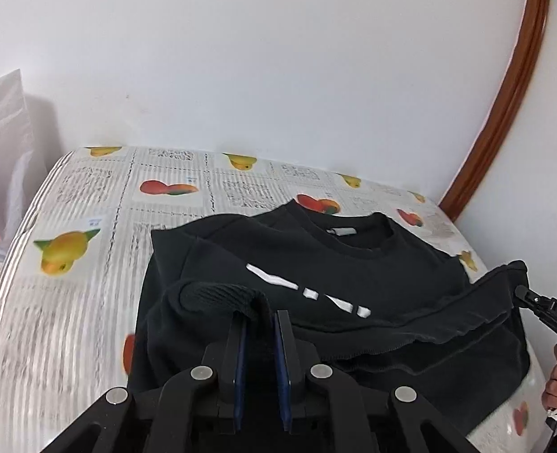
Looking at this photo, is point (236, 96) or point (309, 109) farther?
point (309, 109)

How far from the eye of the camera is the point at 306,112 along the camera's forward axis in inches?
19.04

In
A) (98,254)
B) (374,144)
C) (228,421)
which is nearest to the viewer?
(228,421)

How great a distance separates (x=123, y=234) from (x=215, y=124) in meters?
0.263

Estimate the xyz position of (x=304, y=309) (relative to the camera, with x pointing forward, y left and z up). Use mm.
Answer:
(260, -26, -80)

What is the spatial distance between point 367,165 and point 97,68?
1.886 feet

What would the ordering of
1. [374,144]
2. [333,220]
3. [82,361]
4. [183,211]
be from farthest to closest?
[374,144] > [333,220] > [183,211] > [82,361]

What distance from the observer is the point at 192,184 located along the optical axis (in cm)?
38.8

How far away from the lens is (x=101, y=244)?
0.253 m

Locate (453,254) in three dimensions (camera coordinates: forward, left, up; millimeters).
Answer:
(486, -364, -50)

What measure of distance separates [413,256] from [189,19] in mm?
501

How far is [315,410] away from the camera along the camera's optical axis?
62mm

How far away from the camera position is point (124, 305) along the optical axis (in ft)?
0.718

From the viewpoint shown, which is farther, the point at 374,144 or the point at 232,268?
the point at 374,144

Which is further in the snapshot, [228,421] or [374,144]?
[374,144]

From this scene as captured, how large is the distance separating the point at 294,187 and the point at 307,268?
0.195 m

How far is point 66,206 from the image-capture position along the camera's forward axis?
0.273 meters

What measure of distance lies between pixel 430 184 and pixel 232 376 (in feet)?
2.617

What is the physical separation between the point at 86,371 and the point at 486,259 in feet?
3.000

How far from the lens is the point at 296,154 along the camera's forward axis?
537 mm

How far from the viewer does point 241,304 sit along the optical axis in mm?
106

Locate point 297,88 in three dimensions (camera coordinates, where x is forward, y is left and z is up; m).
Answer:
(0.448, -0.038, 0.246)

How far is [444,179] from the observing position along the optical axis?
70.7 centimetres
